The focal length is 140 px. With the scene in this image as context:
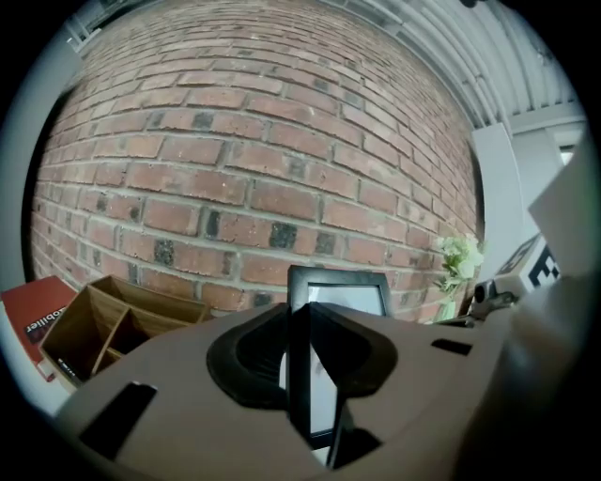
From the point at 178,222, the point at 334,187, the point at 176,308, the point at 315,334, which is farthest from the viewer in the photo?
the point at 334,187

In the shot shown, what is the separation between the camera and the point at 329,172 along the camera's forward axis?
23.8 centimetres

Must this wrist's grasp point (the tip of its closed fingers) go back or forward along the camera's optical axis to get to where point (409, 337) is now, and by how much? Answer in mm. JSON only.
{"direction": "back", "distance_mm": 67}

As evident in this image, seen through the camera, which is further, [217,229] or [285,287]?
[285,287]

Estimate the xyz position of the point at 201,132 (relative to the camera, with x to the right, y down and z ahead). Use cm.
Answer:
(-16.4, -17.5, 17.6)

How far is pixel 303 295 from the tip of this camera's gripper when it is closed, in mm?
7

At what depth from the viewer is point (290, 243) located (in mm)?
228

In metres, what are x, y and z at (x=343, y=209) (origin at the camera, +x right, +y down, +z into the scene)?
(0.080, -0.051, 0.250)

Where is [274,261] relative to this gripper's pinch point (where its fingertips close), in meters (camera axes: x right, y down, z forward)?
(-0.047, -0.015, 0.113)

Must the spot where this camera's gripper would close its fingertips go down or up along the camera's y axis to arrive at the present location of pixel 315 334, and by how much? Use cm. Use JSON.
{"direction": "down", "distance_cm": 2.1}

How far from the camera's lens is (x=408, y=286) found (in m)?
0.318

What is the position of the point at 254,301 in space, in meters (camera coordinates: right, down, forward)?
(-0.075, 0.105, 0.216)

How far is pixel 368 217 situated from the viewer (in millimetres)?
266

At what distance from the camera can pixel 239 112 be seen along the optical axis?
0.620 feet

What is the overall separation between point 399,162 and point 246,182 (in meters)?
0.357

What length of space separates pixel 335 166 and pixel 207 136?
23.0 centimetres

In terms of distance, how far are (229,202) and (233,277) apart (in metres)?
0.117

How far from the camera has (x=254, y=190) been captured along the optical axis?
20.8cm

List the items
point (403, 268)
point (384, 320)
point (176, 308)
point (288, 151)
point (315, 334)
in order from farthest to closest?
point (403, 268)
point (288, 151)
point (176, 308)
point (315, 334)
point (384, 320)

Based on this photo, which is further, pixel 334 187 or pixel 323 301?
pixel 334 187

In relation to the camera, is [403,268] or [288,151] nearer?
[288,151]

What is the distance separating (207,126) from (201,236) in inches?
7.38

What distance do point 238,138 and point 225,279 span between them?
0.229 metres

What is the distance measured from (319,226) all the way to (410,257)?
0.276m

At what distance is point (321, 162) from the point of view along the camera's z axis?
9.19 inches

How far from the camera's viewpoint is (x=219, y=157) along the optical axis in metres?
0.189

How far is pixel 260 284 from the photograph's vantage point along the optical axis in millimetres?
218
